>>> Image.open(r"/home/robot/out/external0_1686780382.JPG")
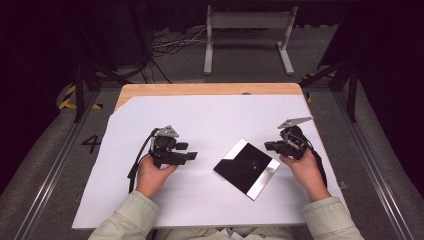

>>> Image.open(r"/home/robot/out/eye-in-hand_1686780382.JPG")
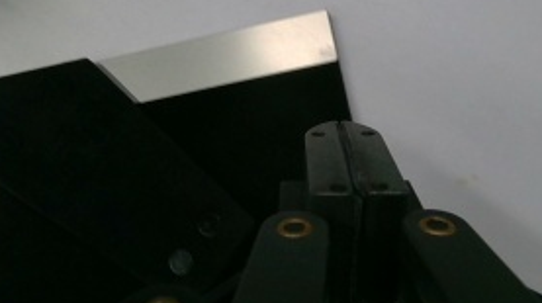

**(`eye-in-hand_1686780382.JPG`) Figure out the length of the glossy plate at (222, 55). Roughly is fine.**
101 mm

